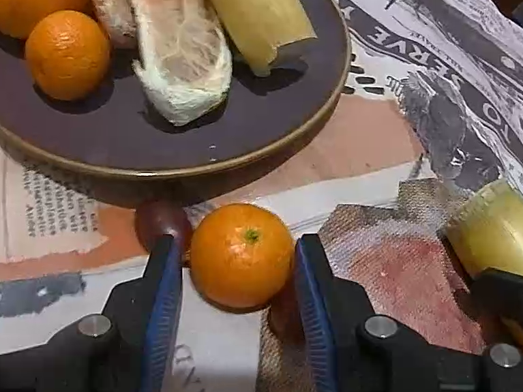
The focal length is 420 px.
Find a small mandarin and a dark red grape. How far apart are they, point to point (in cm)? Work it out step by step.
Small mandarin: pixel (241, 255), depth: about 12.0 cm
Dark red grape: pixel (163, 222), depth: about 13.9 cm
Offset in the image plane: about 2.7 cm
Depth offset = 13.9 - 12.0 = 1.9 cm
Total distance = sqrt(offset in the image plane^2 + depth offset^2) = sqrt(2.7^2 + 1.9^2) = 3.3 cm
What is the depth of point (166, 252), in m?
0.107
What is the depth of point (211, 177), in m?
0.161
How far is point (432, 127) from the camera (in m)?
0.195
